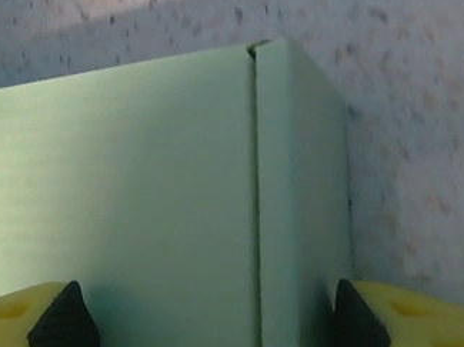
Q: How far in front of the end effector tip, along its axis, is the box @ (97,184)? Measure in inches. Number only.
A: 0.6
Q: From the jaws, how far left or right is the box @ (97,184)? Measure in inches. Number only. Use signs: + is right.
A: -0.8
